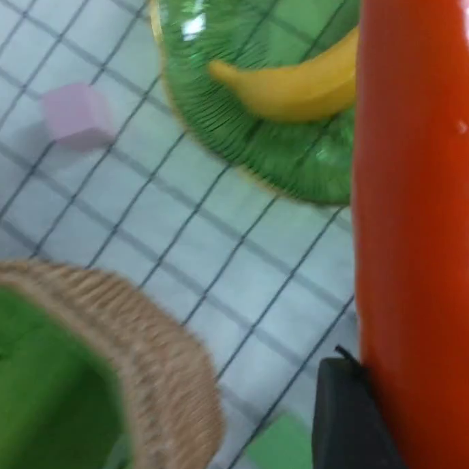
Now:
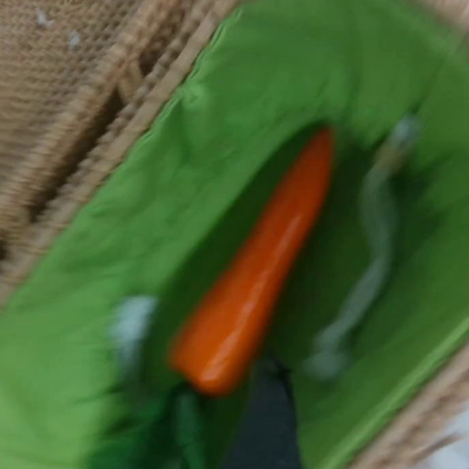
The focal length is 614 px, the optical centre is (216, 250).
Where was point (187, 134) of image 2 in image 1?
out of view
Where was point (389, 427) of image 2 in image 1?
out of view
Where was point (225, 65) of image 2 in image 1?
out of view
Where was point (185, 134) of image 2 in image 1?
out of view
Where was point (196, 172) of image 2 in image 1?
out of view
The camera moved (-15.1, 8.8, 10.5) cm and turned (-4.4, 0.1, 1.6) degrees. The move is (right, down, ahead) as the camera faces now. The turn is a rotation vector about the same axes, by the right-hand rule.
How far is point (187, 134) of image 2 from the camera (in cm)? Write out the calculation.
Match in image 1: out of view, so can't triangulate
Depth ≈ 25.6 cm
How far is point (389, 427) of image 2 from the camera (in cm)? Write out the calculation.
Match in image 1: out of view, so can't triangulate
Depth ≈ 20.7 cm
